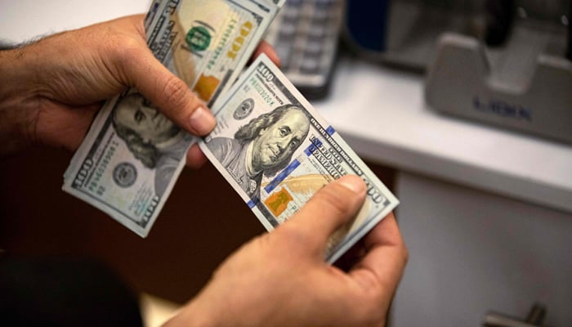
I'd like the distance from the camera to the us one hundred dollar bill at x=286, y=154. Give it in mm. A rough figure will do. 619 mm
